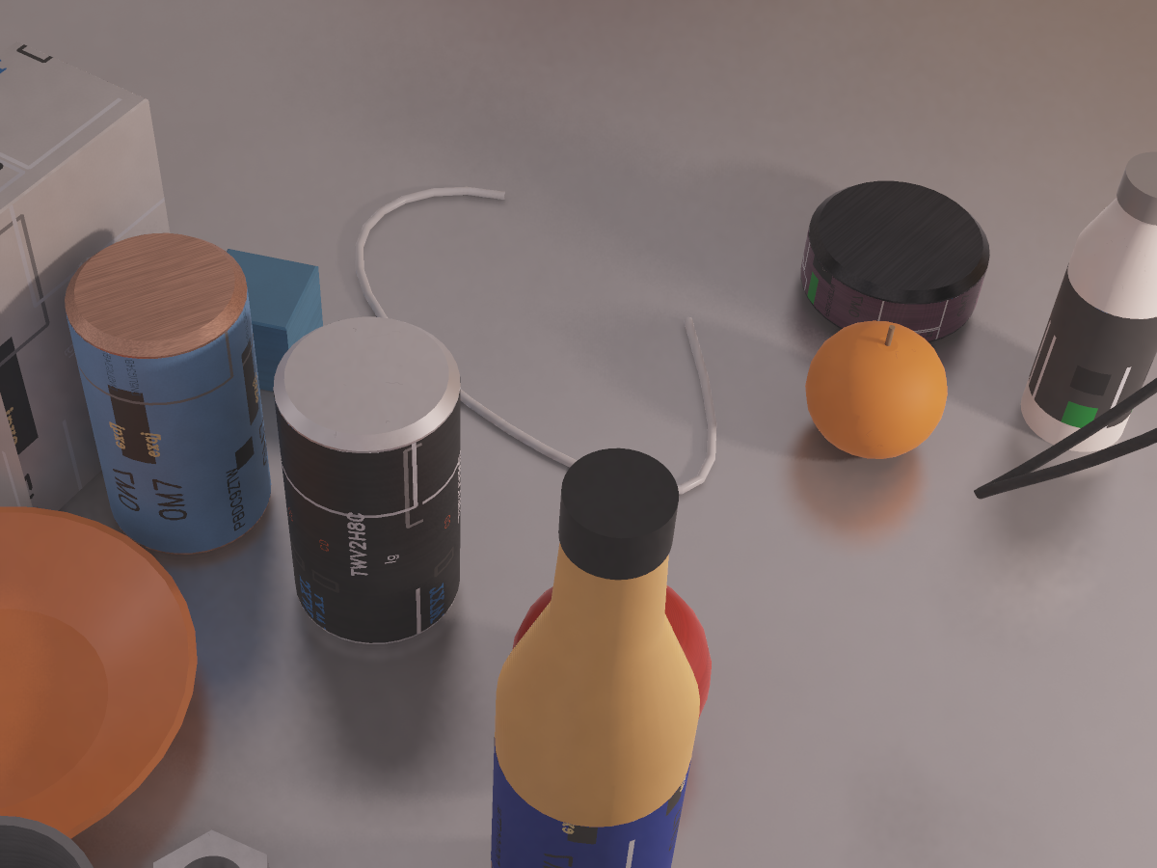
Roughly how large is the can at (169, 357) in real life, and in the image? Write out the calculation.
Real span ~ 13.2 cm
Edges: (141, 234), (213, 548)
Apparent span = sqrt((213 - 141)**2 + (548 - 234)**2) = 322 px
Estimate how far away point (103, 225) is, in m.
0.668
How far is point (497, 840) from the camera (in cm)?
55.3
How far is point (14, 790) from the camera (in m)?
0.631
